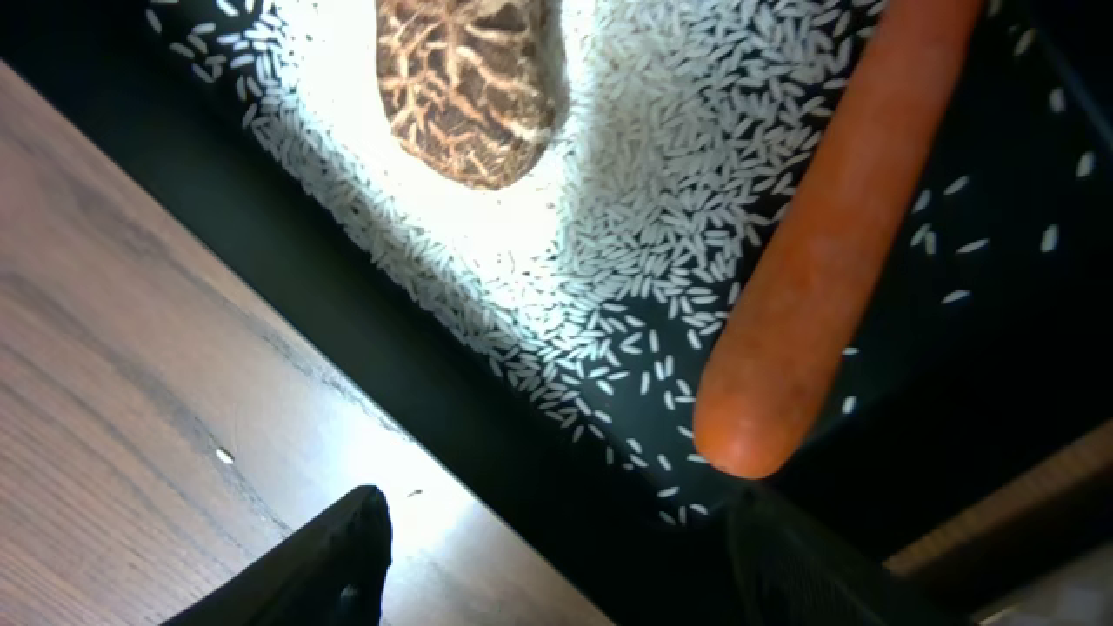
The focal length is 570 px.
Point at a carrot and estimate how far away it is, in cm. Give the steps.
Position in the image: (771, 371)
Edge pixels: (790, 208), (886, 252)
Apparent span = √((886 − 790)² + (252 − 208)²) = 106 px
Real span ≈ 2.5 cm
Depth = focal length × real span ÷ apparent span = 570 × 2.5 ÷ 106 = 13.4 cm
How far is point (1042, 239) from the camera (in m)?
0.153
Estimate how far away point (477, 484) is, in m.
0.140
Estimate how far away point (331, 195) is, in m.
0.159
